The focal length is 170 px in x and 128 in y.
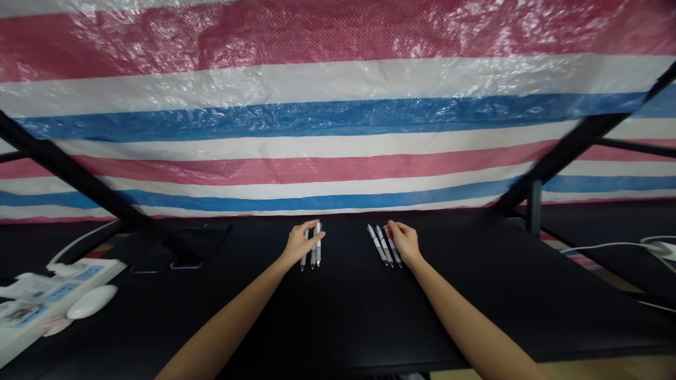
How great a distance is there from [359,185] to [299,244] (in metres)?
0.22

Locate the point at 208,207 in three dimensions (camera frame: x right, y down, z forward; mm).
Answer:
(-349, 62, 432)

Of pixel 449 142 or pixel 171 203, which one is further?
pixel 171 203

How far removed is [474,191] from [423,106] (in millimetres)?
397

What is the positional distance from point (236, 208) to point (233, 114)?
1.007 ft

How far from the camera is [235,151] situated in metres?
0.33

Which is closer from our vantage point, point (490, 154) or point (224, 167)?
point (224, 167)

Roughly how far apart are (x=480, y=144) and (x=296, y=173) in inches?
14.92

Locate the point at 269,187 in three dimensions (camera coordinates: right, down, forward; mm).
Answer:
(-155, -6, 375)

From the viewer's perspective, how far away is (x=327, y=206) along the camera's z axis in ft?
1.49

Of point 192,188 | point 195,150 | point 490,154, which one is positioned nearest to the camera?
point 195,150

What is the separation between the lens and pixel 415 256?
0.37 meters

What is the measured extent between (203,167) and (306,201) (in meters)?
0.24

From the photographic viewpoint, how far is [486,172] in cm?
46.2

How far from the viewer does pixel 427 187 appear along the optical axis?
0.44 meters

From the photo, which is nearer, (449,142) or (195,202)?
(449,142)

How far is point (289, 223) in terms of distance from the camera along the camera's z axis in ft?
1.80

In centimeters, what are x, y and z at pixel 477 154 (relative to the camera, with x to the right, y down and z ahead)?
(30.0, -10.2, 39.5)

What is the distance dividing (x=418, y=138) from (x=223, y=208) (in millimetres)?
505

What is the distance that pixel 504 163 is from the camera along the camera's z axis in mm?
453

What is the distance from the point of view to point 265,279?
294mm

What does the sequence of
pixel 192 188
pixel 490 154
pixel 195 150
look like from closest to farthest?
1. pixel 195 150
2. pixel 192 188
3. pixel 490 154

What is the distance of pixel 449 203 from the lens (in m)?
0.54
